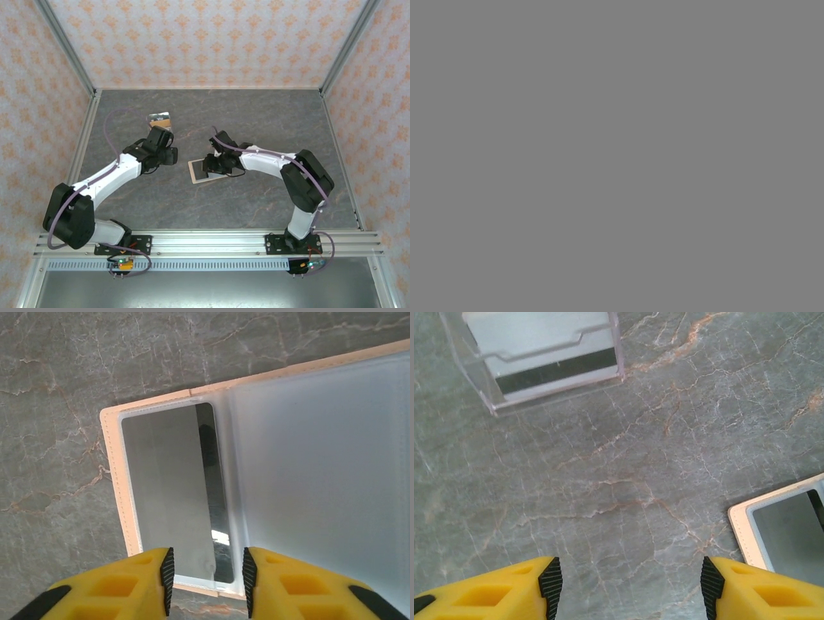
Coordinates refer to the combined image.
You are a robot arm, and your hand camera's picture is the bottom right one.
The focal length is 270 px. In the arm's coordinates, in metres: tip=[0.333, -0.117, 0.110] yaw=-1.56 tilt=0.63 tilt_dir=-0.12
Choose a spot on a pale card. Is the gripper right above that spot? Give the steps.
Pale card: pixel (539, 338)
Where the gripper would land: (619, 542)
Error right in the picture ≈ -0.052 m
Error up in the picture ≈ 0.131 m
Picture right, in the arm's axes = (cos(yaw), sin(yaw)) = (cos(-1.56), sin(-1.56)) = (0.011, -1.000)
Picture up, in the arm's axes = (-sin(yaw), cos(yaw)) = (1.000, 0.011)
Move = error right × picture right + error up × picture up = -0.052 × (0.011, -1.000) + 0.131 × (1.000, 0.011) = (0.130, 0.053) m
Goal = tip + move = (0.333, -0.117) + (0.130, 0.053) = (0.463, -0.064) m
Distance to move = √(0.130² + 0.053²) = 0.140 m
Lined up (within 0.02 m)? 0.140 ≥ 0.02, so no
